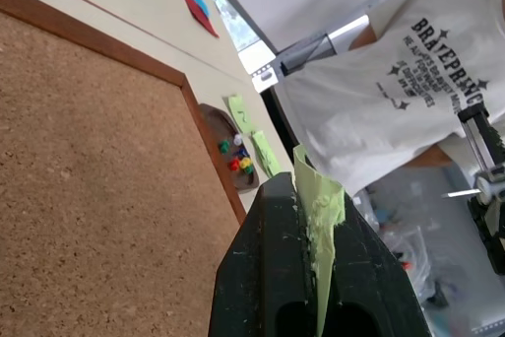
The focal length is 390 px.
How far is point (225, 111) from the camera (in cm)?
44.2
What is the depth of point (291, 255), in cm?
6.5
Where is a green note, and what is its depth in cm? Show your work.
Position in the image: (237, 109)
Edges: (232, 95), (247, 132)
Size in the image = sqrt((247 - 232)^2 + (132 - 95)^2) = 40 px
Real size ≈ 5.2 cm
Distance = focal length * real size / size in the image = 390 * 5.2 / 40 = 50.7 cm
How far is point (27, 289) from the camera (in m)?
0.126
